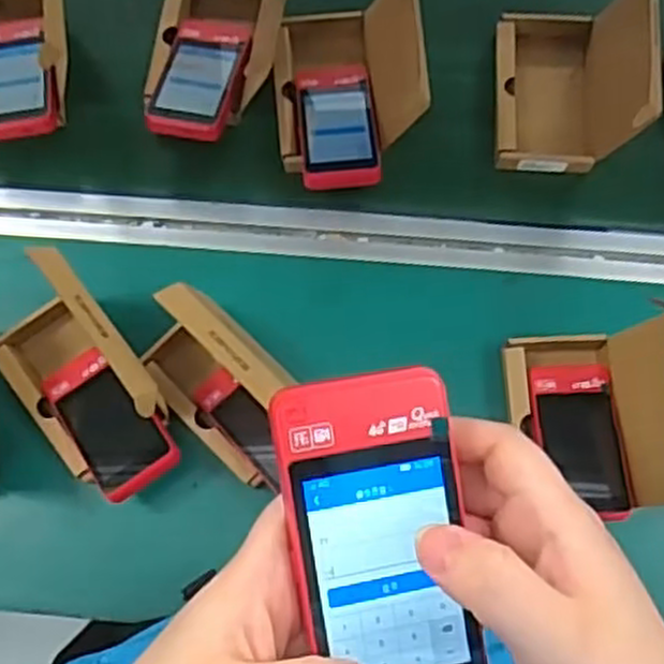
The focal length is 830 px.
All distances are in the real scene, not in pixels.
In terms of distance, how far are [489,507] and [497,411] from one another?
0.368 m

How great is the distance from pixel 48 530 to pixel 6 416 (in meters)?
0.097

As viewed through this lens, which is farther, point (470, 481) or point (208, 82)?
point (208, 82)

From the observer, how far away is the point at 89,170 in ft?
2.458

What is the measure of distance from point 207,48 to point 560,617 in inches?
25.01

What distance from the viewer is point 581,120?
0.769 m

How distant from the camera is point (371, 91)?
29.20 inches

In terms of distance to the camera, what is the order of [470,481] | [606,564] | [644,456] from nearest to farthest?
1. [606,564]
2. [470,481]
3. [644,456]

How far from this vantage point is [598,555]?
0.910ft

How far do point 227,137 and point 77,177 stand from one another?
140 millimetres

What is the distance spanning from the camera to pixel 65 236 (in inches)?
29.02

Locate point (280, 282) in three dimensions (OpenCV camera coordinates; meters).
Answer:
(-0.044, -0.042, 0.705)

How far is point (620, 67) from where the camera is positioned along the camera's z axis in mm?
764

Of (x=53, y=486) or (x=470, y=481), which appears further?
(x=53, y=486)

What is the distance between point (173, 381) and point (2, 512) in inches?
6.64

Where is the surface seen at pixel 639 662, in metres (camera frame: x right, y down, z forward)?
(0.096, 0.103, 0.256)

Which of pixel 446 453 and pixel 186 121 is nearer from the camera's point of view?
pixel 446 453

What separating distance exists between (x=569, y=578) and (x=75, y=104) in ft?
2.105

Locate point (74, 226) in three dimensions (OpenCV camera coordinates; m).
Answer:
(-0.228, -0.093, 0.741)

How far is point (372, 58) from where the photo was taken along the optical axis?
75.1cm

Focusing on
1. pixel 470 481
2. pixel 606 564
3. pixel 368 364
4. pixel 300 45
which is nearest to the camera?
pixel 606 564

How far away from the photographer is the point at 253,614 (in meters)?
0.279

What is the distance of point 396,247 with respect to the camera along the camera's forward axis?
0.724m
